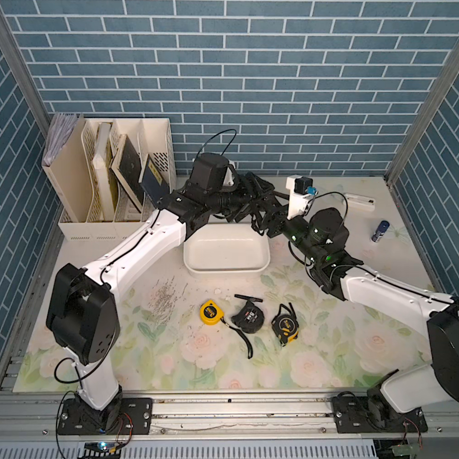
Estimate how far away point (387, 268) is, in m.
1.000
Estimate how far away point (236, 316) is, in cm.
87.1
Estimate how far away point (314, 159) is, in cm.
122.1
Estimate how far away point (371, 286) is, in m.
0.582
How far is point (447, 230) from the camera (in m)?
0.982
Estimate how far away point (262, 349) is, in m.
0.851
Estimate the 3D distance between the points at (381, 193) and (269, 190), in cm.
65.2
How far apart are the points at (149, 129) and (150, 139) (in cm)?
3.6
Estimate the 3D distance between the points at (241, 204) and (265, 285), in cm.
34.2
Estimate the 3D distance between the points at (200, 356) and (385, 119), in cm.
91.6
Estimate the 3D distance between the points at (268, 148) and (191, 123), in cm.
28.3
